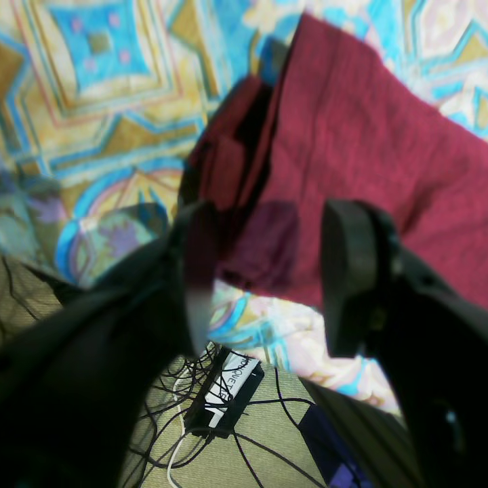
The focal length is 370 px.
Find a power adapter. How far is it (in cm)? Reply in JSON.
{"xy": [224, 399], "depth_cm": 97.1}
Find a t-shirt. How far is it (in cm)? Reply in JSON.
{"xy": [416, 169], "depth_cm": 18.1}
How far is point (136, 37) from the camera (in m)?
0.145
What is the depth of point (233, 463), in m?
1.039
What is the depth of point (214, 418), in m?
0.982
